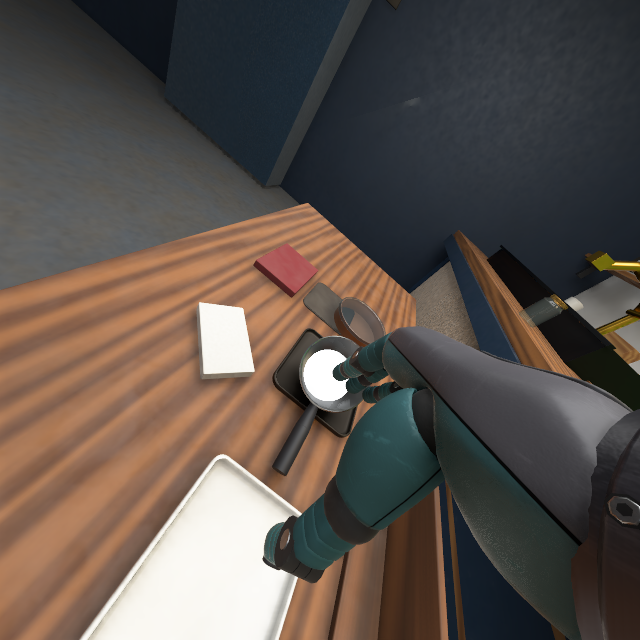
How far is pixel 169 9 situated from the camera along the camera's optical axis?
259.8cm

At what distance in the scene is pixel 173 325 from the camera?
337mm

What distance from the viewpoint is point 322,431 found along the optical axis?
37.3 centimetres

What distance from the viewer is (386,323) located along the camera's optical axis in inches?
28.19

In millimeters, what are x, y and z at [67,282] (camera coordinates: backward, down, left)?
(-293, -46, 312)

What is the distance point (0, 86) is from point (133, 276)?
2.496m

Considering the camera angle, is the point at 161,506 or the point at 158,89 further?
the point at 158,89

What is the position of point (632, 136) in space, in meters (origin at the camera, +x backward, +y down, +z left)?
(-1.981, -1.536, -2.616)

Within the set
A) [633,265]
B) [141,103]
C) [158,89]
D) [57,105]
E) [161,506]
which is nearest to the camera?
[161,506]

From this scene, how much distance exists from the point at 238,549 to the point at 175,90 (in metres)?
3.886

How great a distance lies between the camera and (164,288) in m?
0.363

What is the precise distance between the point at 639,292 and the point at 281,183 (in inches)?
152.85

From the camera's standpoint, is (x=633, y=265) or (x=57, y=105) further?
(x=57, y=105)

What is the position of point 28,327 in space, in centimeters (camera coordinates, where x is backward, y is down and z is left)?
(-24.7, 0.8, 30.5)

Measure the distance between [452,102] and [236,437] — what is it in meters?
3.226

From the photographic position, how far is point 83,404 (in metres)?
0.237

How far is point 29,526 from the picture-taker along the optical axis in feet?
0.592

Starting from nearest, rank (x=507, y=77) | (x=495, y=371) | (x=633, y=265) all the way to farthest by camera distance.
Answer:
(x=495, y=371) → (x=633, y=265) → (x=507, y=77)

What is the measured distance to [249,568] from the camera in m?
0.232

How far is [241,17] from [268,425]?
3.384 m

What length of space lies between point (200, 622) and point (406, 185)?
127.35 inches

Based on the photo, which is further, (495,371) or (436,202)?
(436,202)

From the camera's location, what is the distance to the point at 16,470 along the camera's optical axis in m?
0.192
